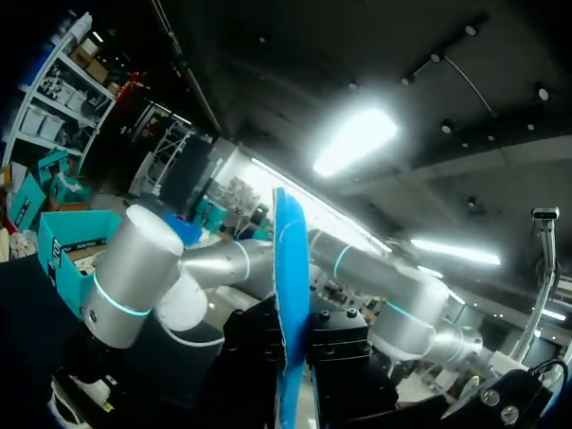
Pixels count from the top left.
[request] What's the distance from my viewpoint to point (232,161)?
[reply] 6141 mm
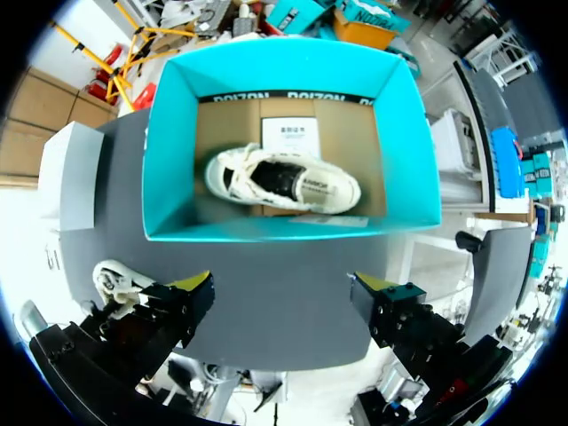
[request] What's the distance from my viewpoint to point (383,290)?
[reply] 76 mm
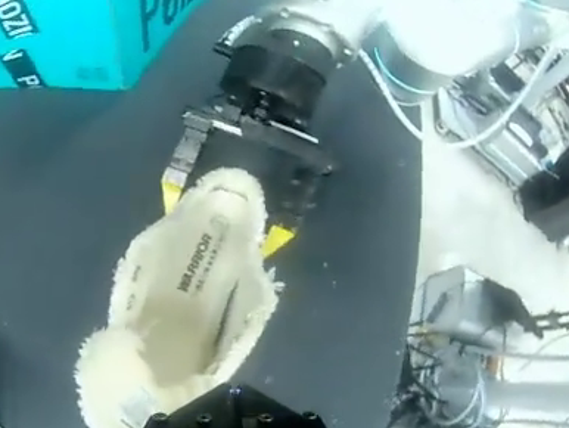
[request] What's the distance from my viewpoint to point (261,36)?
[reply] 219 mm
